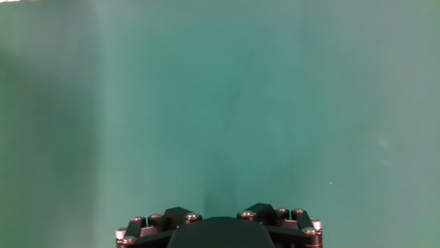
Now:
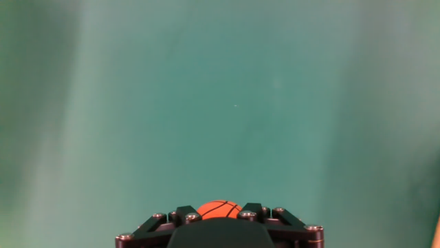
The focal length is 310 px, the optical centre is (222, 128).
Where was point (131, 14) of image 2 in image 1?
[166, 86]
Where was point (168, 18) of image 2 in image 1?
[215, 81]
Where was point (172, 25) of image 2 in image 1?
[222, 89]
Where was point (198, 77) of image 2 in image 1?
[271, 151]
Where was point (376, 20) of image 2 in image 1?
out of view
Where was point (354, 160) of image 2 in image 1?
out of view
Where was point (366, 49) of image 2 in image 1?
out of view
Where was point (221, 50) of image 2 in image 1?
[295, 108]
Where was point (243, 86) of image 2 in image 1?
[338, 151]
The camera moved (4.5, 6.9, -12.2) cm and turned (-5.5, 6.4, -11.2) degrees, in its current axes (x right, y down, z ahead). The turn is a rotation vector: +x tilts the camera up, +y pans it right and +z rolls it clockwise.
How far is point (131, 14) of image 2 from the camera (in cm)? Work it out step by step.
In image 1: (166, 86)
Lens distortion: small
Without the rotation = (166, 86) rotated by (5.5, -6.4, 11.2) degrees = (141, 40)
Shift in y = 40 - 14 = 26 px
Pixels from centre = 40 - 128 = -88 px
Depth = (focal length * move down - pixels from centre * move ahead) / shift = (310 * 6.9 - (-88) * (-12.2)) / 26 = (2139 - 1073.6) / 26 = 1065.4 / 26 = 41.0 cm
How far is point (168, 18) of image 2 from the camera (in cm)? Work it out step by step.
In image 1: (215, 81)
Lens distortion: small
Without the rotation = (215, 81) rotated by (5.5, -6.4, 11.2) degrees = (192, 46)
Shift in y = 46 - 18 = 28 px
Pixels from centre = 46 - 128 = -82 px
Depth = (focal length * move down - pixels from centre * move ahead) / shift = (310 * 6.9 - (-82) * (-12.2)) / 28 = (2139 - 1000.4) / 28 = 1138.6 / 28 = 40.7 cm
